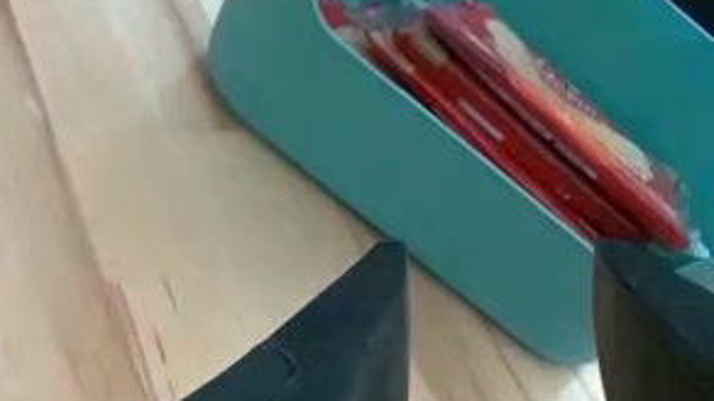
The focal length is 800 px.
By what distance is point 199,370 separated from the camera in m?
0.28

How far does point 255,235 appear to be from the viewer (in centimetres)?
32.4

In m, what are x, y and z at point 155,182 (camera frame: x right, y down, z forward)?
(-0.076, -0.008, 0.314)

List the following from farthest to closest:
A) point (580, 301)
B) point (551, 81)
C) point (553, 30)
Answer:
1. point (553, 30)
2. point (551, 81)
3. point (580, 301)

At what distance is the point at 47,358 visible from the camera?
0.25 metres

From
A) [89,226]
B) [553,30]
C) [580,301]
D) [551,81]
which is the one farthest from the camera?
[553,30]

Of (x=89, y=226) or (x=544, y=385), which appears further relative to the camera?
(x=544, y=385)

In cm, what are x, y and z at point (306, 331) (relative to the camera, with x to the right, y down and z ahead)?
(-0.5, 1.2, 7.8)

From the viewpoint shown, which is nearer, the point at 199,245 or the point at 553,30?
the point at 199,245

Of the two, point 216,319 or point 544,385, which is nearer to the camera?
point 216,319

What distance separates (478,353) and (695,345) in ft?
0.93

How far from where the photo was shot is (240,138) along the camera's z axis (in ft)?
1.16

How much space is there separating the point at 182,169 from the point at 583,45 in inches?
9.32

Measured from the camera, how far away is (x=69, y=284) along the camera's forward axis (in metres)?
0.27

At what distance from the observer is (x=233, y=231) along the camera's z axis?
1.049 feet

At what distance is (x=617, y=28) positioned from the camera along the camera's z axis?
42.2 centimetres

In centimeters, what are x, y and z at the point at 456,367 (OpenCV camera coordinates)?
(4.3, 7.0, 33.7)

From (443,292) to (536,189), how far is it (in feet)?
0.21

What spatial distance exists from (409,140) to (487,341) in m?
0.10

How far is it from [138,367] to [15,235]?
59mm

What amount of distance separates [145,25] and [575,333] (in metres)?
0.24

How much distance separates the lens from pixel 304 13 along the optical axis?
0.30 metres

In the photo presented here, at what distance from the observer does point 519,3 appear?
17.07 inches
